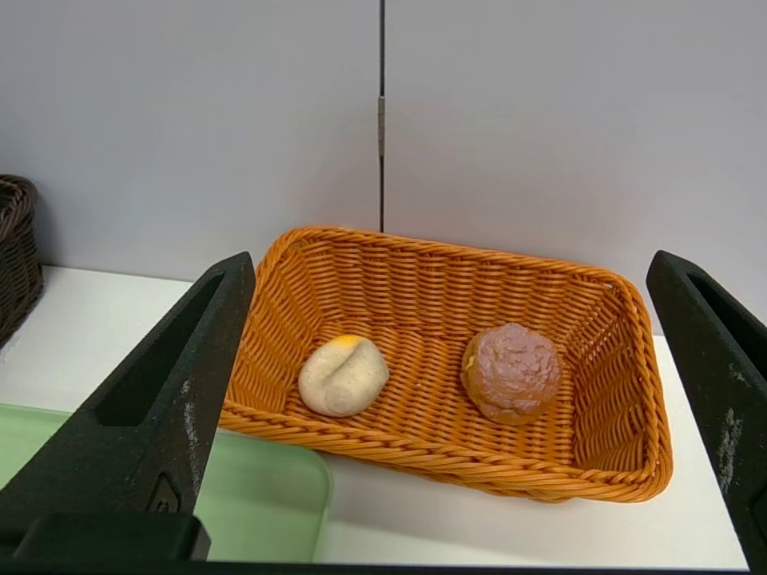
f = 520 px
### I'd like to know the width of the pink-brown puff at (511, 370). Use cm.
It's about 7.2 cm across.

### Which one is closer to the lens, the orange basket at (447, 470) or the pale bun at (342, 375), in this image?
Should be the orange basket.

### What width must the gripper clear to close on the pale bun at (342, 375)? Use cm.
6.6 cm or so.

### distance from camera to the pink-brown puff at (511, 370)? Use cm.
Somewhere near 36.7 cm.

